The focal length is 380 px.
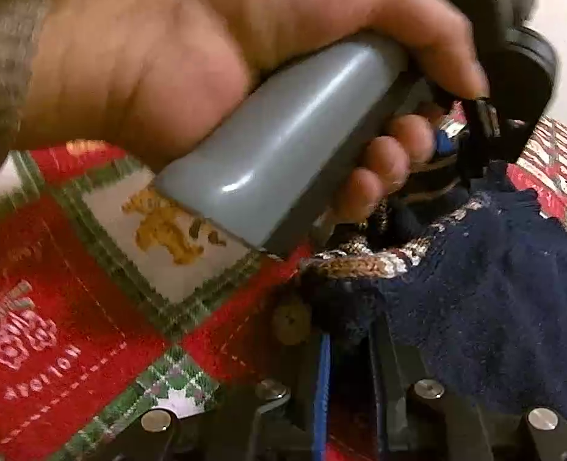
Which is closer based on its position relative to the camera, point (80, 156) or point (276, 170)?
point (276, 170)

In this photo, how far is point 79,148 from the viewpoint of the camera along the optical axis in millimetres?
183

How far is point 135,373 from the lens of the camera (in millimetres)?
115

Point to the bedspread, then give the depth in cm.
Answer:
(35, 336), 10.9 cm

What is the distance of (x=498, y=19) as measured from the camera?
96 mm

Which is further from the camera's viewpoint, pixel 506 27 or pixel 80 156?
pixel 80 156

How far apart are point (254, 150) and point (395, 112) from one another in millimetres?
55

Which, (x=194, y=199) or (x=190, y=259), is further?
(x=190, y=259)

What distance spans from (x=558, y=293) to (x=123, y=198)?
0.251 m

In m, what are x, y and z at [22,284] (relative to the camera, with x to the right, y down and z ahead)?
(-0.103, 0.021, 0.119)

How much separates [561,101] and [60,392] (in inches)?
84.33

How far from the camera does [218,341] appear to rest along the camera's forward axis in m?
0.136

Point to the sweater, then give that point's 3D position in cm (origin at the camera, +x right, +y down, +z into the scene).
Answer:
[553,336], at (14.2, 5.9, 15.7)

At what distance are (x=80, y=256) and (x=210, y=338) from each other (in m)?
0.064

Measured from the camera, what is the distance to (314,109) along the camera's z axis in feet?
0.276

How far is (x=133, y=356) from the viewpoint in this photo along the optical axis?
120 millimetres

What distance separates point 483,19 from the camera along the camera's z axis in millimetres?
98

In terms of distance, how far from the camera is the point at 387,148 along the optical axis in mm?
105

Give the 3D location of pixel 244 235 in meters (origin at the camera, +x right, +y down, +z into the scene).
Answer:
(-0.008, 0.001, 0.079)
